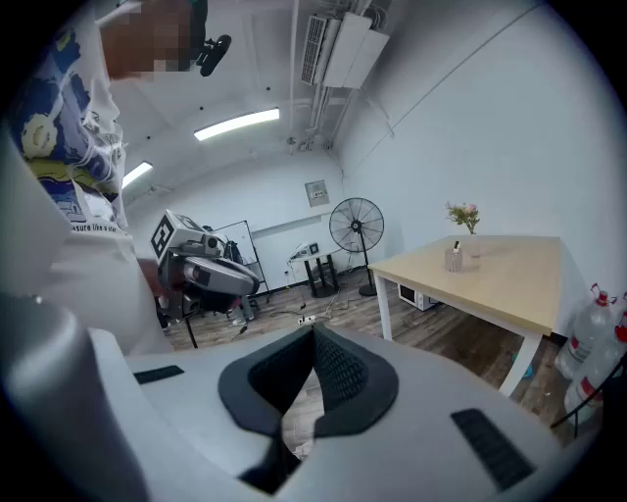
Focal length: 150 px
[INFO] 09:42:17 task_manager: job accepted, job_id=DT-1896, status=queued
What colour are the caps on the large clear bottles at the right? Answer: The caps on the large bottles are red.
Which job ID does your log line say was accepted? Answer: The accepted job ID is DT-1896.
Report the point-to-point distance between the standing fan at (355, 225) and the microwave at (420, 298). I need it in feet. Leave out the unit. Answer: 4.2
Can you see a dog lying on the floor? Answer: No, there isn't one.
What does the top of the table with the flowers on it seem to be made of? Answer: The tabletop seems to be made of light wood or a wood-look board.
